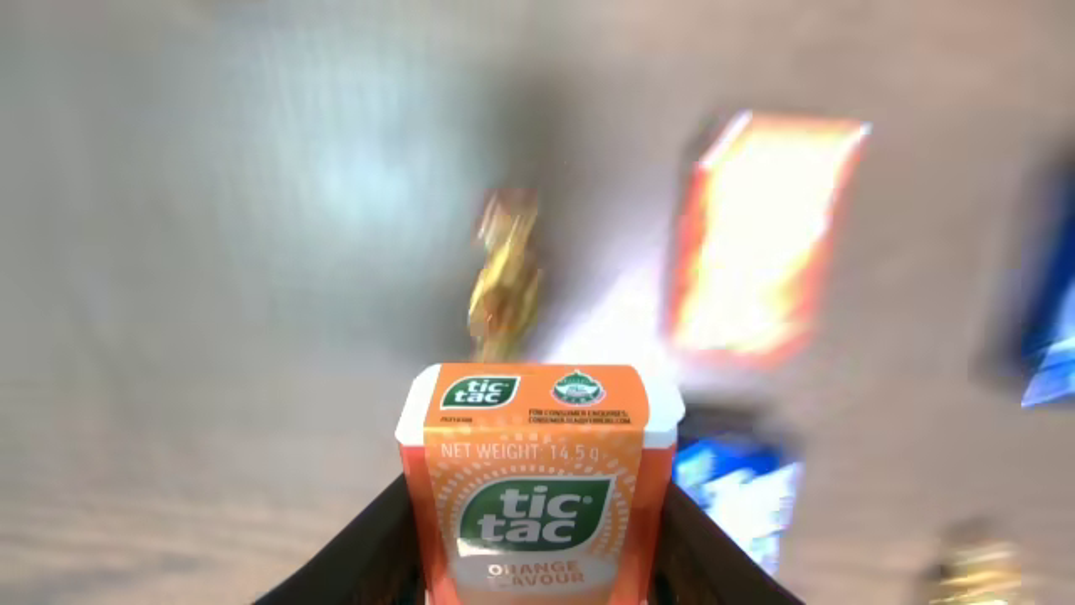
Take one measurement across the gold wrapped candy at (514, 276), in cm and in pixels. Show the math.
Physical size: about 1.9 cm
Endpoints: (477, 272), (541, 279)
Size in the image = sqrt((541 - 477)^2 + (279 - 272)^2) = 64 px
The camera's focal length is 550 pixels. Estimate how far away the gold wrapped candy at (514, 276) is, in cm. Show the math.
Depth = focal length * physical size / size in the image = 550 * 1.9 / 64 = 16.3 cm
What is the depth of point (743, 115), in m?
0.149
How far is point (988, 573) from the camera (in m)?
0.198
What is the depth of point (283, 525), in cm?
18.2
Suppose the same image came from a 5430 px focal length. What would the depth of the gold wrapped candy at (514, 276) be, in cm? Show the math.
Depth = focal length * physical size / size in the image = 5430 * 1.9 / 64 = 161.2 cm
